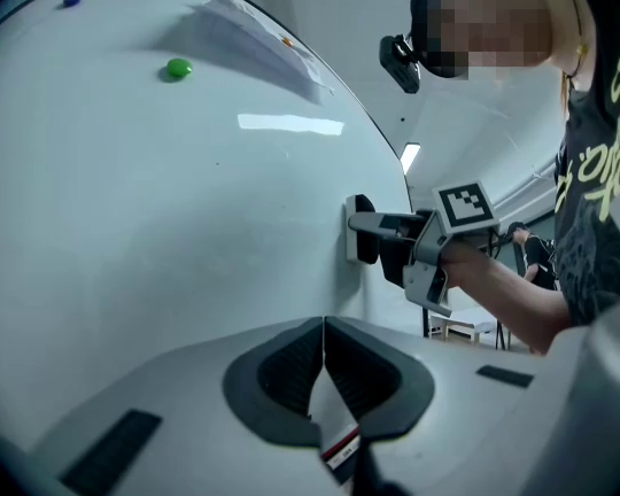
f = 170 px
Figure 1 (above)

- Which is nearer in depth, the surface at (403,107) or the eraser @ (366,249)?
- the eraser @ (366,249)
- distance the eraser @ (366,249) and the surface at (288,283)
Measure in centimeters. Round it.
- 14 cm
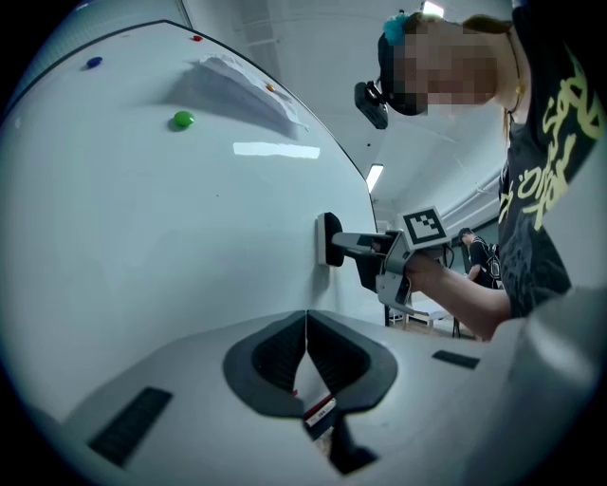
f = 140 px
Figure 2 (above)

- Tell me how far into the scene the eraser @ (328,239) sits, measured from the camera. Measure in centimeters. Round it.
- 28 cm
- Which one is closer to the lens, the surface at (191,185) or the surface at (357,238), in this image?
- the surface at (191,185)
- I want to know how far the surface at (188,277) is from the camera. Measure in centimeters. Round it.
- 12 cm
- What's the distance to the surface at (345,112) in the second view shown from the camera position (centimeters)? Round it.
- 177 cm
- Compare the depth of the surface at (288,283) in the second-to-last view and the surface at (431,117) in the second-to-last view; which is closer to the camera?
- the surface at (288,283) in the second-to-last view
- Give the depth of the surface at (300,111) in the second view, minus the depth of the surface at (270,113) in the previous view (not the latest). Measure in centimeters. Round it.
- 19 cm
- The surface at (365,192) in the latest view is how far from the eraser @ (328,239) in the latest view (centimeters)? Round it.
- 61 cm
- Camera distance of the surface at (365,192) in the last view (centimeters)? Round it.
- 74 cm
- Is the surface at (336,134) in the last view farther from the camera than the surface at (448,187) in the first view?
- yes
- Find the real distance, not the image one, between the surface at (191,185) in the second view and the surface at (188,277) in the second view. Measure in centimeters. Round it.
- 10 cm
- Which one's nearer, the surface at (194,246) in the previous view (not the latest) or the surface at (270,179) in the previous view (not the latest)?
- the surface at (194,246) in the previous view (not the latest)
